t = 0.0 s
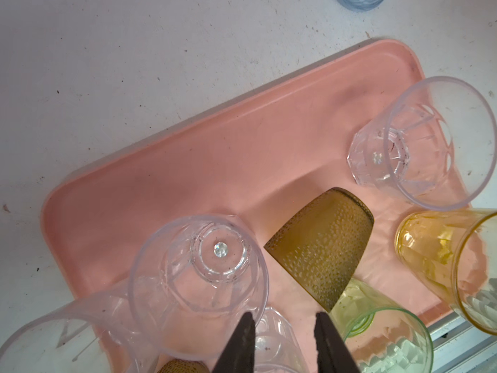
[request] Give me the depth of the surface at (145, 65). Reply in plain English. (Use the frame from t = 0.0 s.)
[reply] In camera coordinates, the surface at (145, 65) has a depth of 0.247 meters.
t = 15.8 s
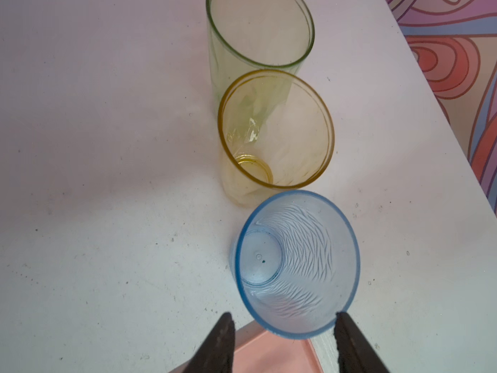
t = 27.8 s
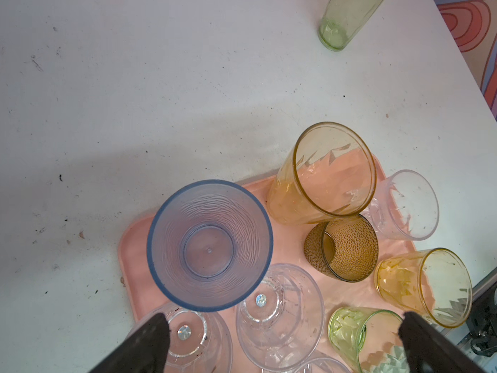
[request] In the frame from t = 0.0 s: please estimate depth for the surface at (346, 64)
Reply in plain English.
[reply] The image puts the surface at (346, 64) at a depth of 0.231 meters.
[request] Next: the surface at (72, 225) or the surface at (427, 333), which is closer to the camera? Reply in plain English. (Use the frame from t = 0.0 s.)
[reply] Depth-wise, of the surface at (72, 225) and the surface at (427, 333), the nearer is the surface at (427, 333).
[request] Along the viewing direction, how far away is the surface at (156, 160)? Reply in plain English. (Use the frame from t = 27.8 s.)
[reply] The camera sees the surface at (156, 160) at a depth of 0.322 meters.
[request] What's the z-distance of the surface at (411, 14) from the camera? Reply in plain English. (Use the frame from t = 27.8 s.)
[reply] The distance between the lens and the surface at (411, 14) is 0.509 meters.
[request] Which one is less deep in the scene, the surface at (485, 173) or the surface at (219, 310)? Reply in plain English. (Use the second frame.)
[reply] Comparing the surface at (485, 173) and the surface at (219, 310), the smaller distance from the camera belongs to the surface at (219, 310).
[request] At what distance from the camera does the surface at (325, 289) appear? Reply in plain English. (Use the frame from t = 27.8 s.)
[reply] Relative to the camera, the surface at (325, 289) sits at a depth of 0.312 meters.
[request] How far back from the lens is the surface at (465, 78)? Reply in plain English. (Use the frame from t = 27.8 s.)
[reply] The distance between the lens and the surface at (465, 78) is 0.491 meters.
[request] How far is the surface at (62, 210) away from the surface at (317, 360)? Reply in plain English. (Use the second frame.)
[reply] Straight-line distance, the surface at (62, 210) to the surface at (317, 360): 0.298 meters.
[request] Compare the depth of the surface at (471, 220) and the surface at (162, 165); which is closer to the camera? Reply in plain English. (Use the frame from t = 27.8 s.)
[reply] In the depth comparison of the surface at (471, 220) and the surface at (162, 165), the closer one is the surface at (162, 165).
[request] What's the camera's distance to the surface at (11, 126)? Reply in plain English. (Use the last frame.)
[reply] The distance from the camera to the surface at (11, 126) is 0.306 meters.
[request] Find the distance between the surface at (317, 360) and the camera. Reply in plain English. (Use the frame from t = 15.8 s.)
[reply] The camera sees the surface at (317, 360) at a depth of 0.254 meters.
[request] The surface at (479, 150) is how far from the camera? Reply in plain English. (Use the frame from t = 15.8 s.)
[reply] The distance from the camera to the surface at (479, 150) is 0.400 meters.
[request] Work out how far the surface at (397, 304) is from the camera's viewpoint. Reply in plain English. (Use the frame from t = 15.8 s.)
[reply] The range from the camera to the surface at (397, 304) is 0.290 meters.
